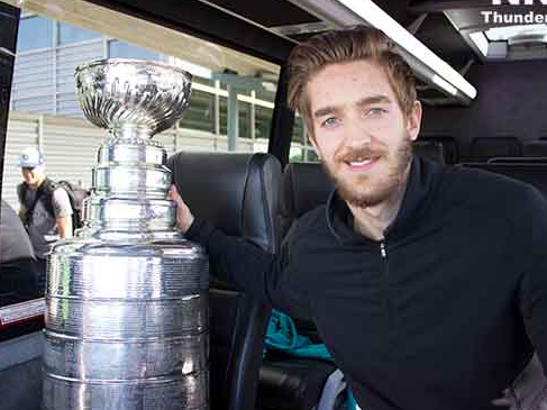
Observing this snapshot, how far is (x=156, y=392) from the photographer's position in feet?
5.12

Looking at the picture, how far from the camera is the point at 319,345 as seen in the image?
9.47 ft

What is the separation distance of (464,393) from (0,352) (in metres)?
1.35

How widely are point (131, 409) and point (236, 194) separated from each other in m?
0.82

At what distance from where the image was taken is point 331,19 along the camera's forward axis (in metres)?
3.05

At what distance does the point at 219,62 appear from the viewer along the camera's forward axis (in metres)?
3.68

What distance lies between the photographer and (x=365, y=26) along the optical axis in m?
1.86

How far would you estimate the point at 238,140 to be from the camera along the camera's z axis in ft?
13.6

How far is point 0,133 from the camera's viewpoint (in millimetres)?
2034

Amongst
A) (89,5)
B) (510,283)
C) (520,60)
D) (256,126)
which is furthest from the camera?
(520,60)

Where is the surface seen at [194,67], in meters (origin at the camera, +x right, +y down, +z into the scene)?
(-0.42, -0.73, 3.44)

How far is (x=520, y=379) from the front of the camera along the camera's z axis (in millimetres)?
1747

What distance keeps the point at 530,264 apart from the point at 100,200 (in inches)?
40.9

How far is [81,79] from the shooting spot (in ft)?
5.39

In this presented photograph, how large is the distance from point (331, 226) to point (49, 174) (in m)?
1.22

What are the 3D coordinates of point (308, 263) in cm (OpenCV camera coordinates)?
(10, 17, 186)

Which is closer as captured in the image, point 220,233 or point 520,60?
point 220,233

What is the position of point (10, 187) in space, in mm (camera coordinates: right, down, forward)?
(-882, -60, 2149)

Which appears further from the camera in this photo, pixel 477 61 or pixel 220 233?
pixel 477 61

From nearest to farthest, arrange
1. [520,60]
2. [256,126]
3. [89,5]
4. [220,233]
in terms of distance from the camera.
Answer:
[220,233] → [89,5] → [256,126] → [520,60]

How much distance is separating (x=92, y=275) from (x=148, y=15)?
1.67 m

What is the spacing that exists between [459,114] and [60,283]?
9.54m
